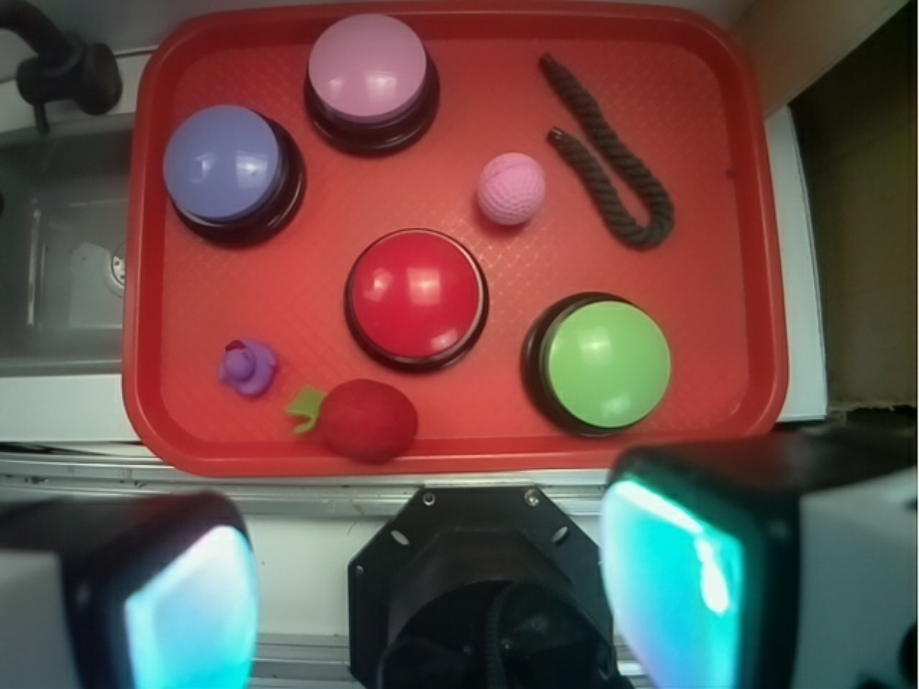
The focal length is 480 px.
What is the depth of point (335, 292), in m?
0.30
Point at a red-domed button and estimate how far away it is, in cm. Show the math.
Location: (418, 299)
Opposite edges: (416, 230), (416, 369)
Span in the image = 369 - 230 = 139 px
Actual span ≈ 7.9 cm
Depth = focal length * actual span / span in the image = 480 * 7.9 / 139 = 27.3 cm
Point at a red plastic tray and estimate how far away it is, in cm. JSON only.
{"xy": [718, 216], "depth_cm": 30.3}
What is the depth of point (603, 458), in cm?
28.2
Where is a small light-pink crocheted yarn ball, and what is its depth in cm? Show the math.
Location: (511, 190)
Opposite edges: (511, 152), (511, 226)
Span in the image = 226 - 152 = 74 px
Actual span ≈ 4.1 cm
Depth = focal length * actual span / span in the image = 480 * 4.1 / 74 = 26.6 cm
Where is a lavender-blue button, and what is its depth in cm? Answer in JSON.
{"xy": [230, 168], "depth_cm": 26.9}
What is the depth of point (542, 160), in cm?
30.4
